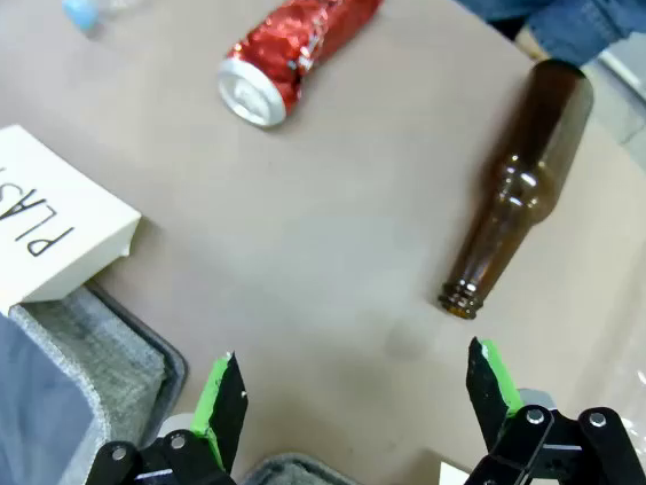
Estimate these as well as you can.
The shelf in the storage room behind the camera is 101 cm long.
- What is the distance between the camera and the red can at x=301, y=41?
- 24.4 centimetres
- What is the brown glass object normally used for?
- It is a bottle, normally used for holding drinks.
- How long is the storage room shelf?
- 101 cm
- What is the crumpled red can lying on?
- On the tabletop.
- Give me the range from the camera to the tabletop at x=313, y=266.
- 25.4 centimetres
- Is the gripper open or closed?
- The gripper is open, with its two fingers spread apart.
